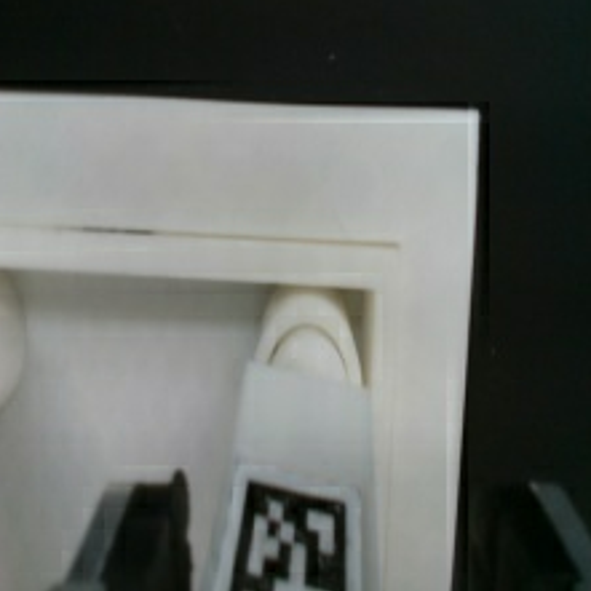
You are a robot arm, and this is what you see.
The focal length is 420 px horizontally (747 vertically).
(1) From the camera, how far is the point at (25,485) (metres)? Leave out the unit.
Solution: 0.159
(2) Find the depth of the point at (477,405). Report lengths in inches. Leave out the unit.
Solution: 6.1
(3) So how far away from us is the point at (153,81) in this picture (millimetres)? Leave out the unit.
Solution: 141
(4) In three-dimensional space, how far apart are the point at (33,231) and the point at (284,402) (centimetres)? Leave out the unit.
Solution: 7.6
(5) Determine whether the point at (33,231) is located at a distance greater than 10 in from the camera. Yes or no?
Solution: no
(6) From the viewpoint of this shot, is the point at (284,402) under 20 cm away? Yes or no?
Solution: yes
